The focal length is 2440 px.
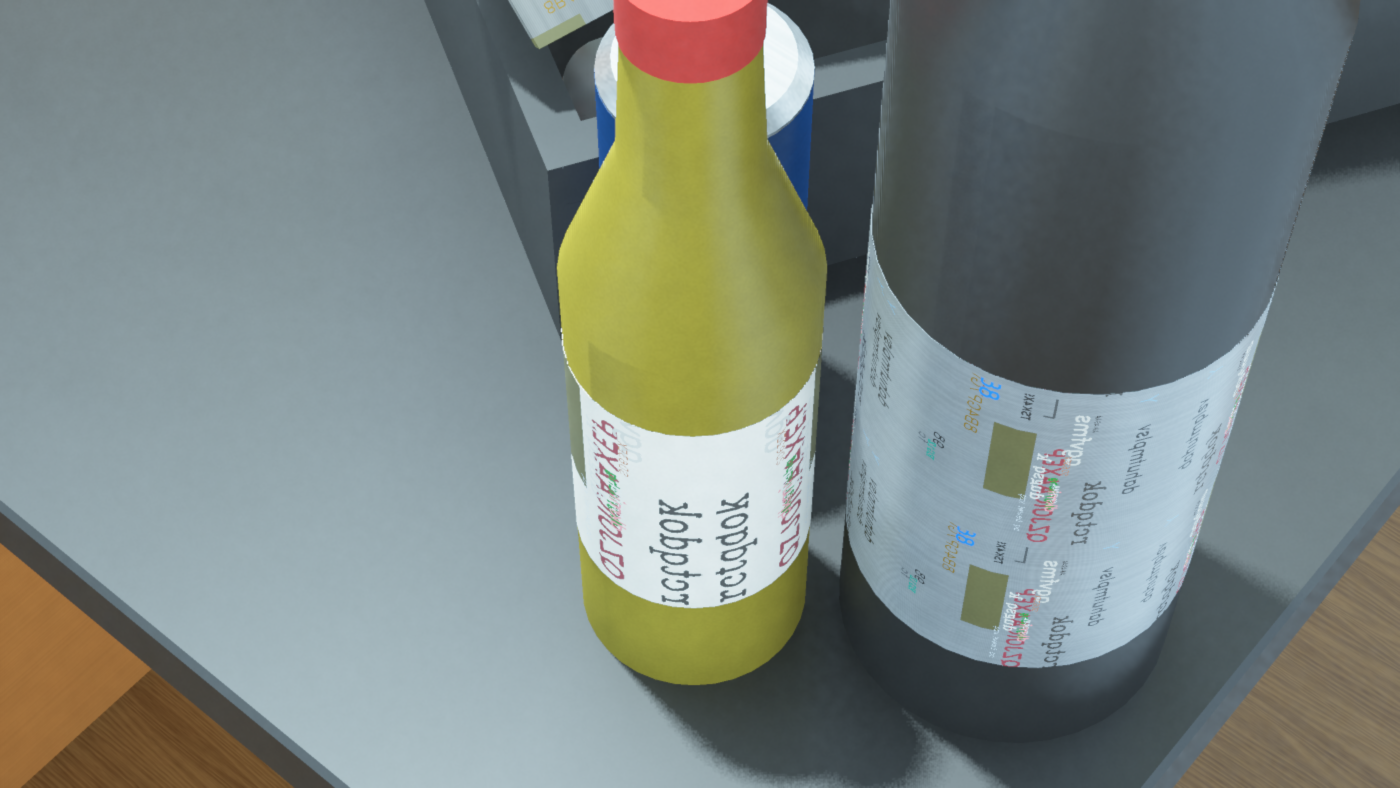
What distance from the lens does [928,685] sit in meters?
0.62

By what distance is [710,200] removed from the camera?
19.62 inches

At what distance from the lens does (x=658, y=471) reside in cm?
55.6

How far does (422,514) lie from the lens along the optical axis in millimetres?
667

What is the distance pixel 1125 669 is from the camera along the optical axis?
61.2cm

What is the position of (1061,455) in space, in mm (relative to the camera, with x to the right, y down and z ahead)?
(77, 13, 519)

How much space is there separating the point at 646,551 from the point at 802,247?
99mm

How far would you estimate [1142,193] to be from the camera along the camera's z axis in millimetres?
448

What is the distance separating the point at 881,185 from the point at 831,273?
21.1cm

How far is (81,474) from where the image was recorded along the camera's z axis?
2.213 ft

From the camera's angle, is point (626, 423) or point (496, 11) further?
point (496, 11)

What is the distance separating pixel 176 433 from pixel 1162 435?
295 mm

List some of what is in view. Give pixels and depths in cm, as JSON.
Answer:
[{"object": "bottle", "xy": [692, 354], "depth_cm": 52.0}]

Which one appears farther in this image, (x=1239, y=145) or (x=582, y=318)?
(x=582, y=318)

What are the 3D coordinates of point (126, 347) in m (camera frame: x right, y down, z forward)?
(-0.165, -0.013, 0.700)

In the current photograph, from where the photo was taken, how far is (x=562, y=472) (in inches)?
26.57

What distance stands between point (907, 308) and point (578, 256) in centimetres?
7.3

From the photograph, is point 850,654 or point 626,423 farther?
point 850,654
